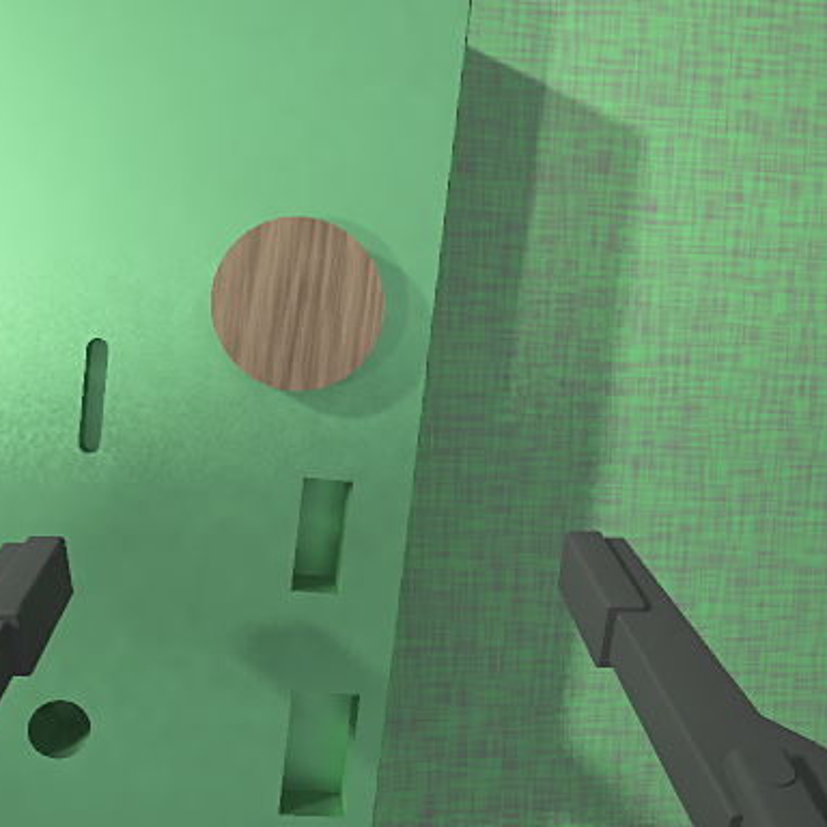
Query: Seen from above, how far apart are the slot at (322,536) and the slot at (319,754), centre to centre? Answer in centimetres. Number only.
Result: 4.8
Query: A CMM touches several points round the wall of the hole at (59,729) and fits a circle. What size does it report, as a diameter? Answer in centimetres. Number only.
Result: 1.3
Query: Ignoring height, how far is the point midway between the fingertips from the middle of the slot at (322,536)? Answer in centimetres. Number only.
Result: 0.4
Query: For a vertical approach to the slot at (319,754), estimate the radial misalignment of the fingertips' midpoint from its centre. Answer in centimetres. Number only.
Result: 5.1
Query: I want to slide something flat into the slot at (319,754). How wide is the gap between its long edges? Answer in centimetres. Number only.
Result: 1.5
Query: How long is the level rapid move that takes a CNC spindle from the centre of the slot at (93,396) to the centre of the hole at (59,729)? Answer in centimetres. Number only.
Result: 7.0
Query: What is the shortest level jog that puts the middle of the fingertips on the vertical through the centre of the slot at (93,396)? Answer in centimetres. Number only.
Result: 5.1
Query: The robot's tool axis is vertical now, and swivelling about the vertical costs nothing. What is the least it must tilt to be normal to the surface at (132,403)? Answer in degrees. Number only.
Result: 0
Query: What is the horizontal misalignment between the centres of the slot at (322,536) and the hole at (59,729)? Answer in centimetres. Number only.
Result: 6.7
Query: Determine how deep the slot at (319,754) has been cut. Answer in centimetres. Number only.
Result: 0.9
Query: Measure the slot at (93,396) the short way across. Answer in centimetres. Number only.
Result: 0.4
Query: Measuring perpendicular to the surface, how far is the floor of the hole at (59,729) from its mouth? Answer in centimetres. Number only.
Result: 1.6
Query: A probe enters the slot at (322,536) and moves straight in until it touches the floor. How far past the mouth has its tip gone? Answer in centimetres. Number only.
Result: 1.3
